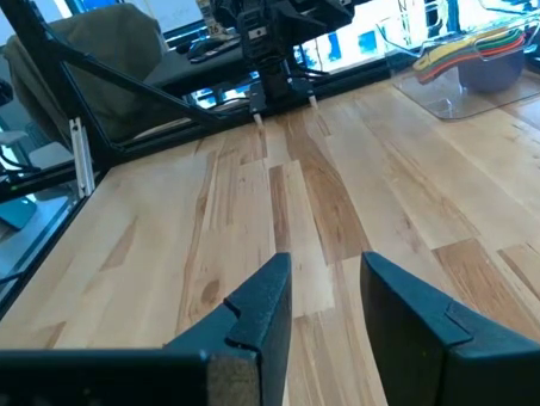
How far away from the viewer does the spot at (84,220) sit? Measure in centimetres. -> Approximately 60.2 centimetres.
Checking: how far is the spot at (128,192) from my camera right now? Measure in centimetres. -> 63.9 centimetres or so.
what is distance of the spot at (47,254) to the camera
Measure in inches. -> 21.4 inches, roughly.
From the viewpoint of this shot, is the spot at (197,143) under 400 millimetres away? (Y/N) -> N
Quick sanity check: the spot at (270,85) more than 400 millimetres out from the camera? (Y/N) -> Y
